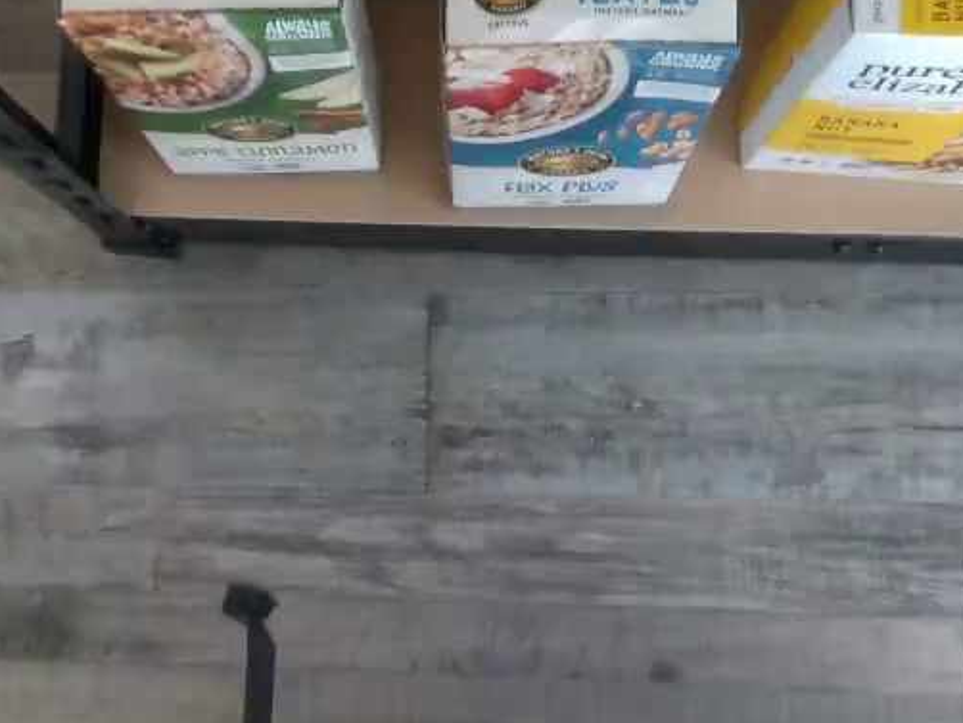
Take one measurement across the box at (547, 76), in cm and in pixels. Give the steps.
Actual size ≈ 12.3 cm
Opposite edges: (446, 76), (728, 76)
Size in the image = 728 - 446 = 282 px
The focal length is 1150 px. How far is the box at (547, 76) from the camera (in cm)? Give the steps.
Depth = focal length × actual size / size in the image = 1150 × 12.3 / 282 = 50.2 cm
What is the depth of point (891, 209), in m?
0.68
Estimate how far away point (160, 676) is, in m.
0.77
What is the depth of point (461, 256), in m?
0.77
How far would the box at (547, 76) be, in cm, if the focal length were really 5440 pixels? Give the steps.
Depth = focal length × actual size / size in the image = 5440 × 12.3 / 282 = 237.3 cm
